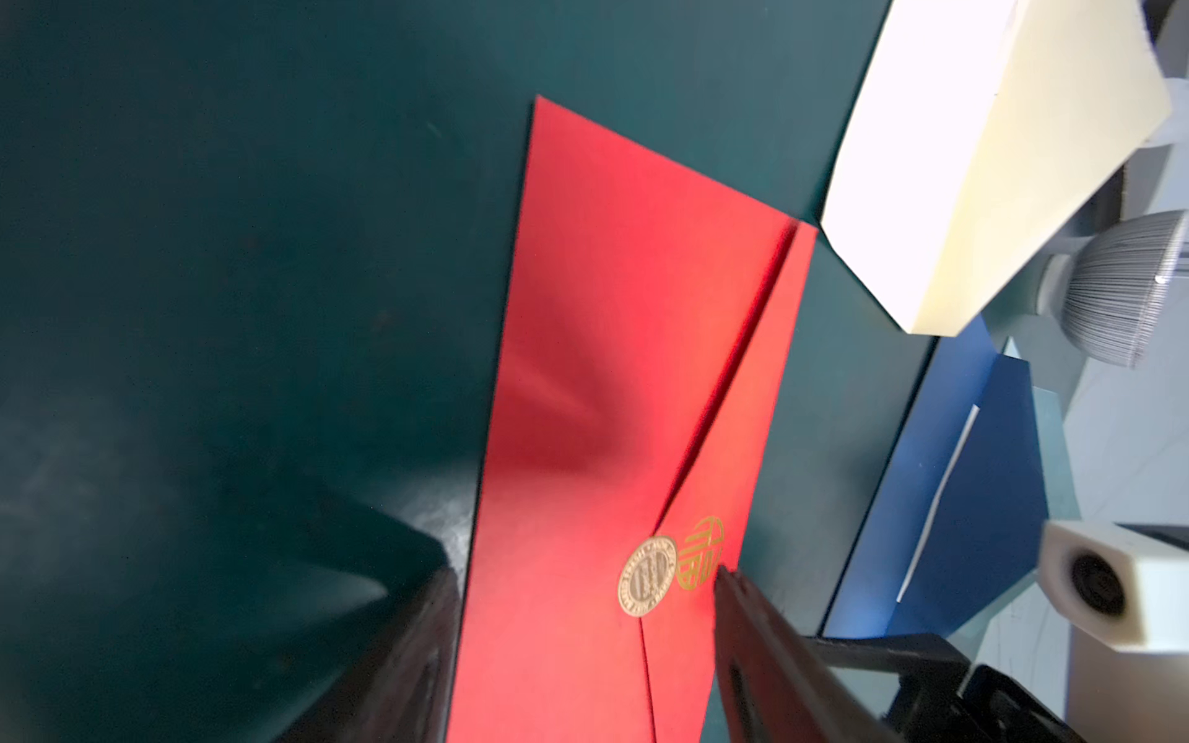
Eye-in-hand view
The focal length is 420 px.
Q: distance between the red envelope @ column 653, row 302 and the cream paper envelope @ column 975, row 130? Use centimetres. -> 21.9
